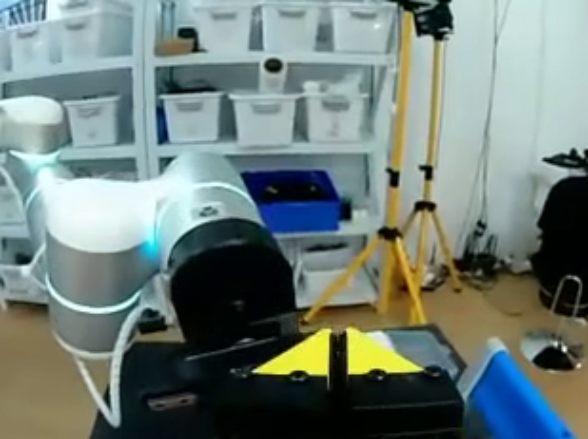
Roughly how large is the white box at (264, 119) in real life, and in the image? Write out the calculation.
Actual size ≈ 24.9 cm
Edges: (236, 119), (294, 119)
Size in the image = 294 - 236 = 58 px
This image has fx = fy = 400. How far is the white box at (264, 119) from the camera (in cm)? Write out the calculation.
Depth = focal length · actual size / size in the image = 400 · 24.9 / 58 = 171.7 cm
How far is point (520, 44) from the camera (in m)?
2.45
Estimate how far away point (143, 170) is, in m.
1.73
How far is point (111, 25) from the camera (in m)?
1.59
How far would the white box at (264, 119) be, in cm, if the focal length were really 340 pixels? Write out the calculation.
Depth = focal length · actual size / size in the image = 340 · 24.9 / 58 = 146.0 cm
